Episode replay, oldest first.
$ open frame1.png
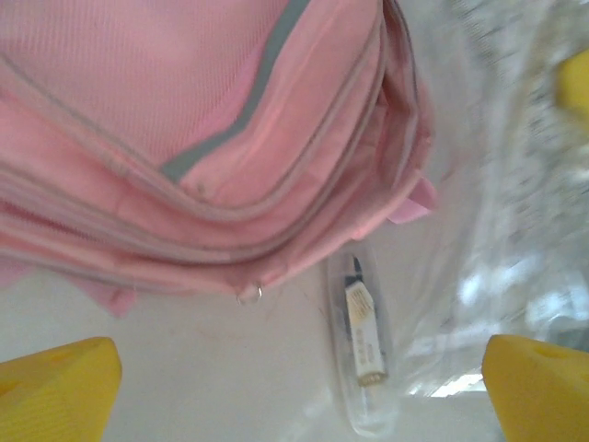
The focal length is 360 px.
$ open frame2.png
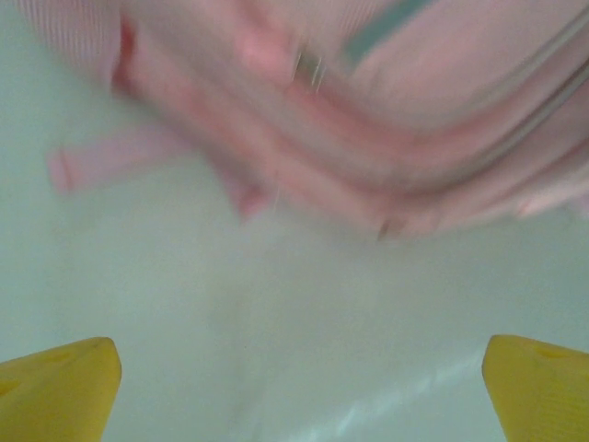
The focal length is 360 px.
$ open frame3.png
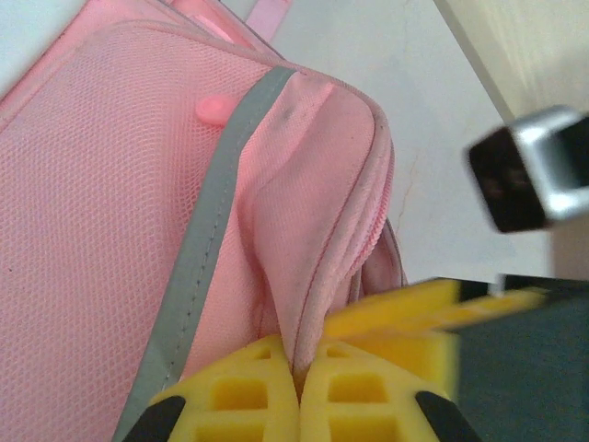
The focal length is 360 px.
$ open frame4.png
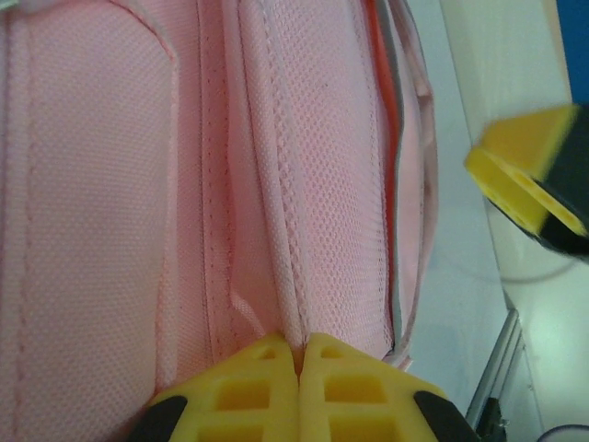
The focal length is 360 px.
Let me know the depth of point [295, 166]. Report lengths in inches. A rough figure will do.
4
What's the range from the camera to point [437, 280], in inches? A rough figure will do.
16
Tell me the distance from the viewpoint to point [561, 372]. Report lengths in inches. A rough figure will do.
25
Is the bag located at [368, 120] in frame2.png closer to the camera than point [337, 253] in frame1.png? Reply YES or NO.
YES
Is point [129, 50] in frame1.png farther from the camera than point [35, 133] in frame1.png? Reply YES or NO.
YES
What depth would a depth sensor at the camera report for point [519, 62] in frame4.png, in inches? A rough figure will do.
21
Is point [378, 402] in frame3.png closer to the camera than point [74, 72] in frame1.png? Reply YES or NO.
YES
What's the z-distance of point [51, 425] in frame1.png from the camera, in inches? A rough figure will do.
3
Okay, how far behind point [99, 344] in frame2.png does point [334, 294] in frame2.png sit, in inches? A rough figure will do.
6
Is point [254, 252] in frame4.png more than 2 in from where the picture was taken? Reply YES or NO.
YES
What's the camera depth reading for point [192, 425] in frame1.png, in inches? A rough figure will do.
9
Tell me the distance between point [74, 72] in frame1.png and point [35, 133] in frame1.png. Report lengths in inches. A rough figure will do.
1
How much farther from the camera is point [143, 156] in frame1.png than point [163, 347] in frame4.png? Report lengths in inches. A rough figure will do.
3
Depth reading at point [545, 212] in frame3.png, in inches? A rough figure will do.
5
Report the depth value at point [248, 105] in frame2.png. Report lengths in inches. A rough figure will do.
6
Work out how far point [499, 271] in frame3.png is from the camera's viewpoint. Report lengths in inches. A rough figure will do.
16
